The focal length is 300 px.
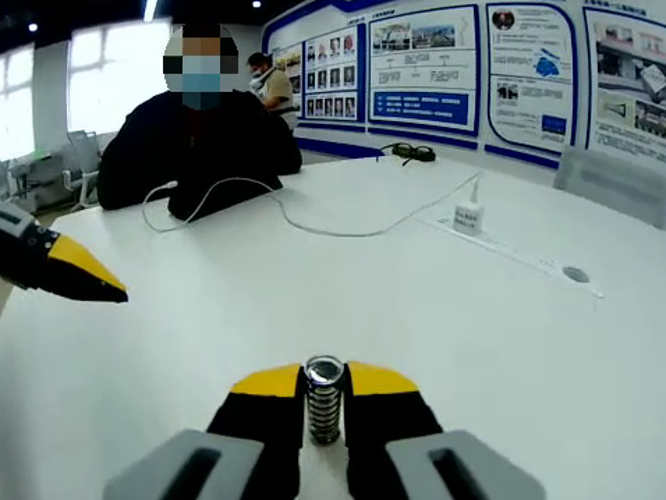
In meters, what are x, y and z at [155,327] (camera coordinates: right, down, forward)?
(-0.142, 0.066, 0.200)

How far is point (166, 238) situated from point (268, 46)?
4.686 meters

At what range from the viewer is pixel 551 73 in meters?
1.241

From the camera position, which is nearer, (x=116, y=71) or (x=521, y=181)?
(x=521, y=181)

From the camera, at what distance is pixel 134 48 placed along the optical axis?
2740mm

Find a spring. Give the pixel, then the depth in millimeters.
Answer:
(325, 408), 113 millimeters

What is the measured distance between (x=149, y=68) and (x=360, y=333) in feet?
15.478

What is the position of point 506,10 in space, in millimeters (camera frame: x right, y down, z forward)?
(1252, -1640, 1252)

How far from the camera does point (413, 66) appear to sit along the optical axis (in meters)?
2.081

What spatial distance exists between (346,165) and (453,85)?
174.8cm

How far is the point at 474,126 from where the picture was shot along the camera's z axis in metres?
1.882

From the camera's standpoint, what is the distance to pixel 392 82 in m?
2.321

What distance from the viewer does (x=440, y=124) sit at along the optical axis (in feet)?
6.916

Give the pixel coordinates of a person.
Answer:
[201, 145]

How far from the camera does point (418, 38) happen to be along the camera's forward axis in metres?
1.919

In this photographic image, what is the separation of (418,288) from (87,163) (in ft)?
7.846

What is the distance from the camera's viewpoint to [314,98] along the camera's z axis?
3248 mm

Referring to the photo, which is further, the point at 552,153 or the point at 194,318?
the point at 552,153

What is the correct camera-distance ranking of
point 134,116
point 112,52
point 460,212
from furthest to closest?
1. point 112,52
2. point 134,116
3. point 460,212
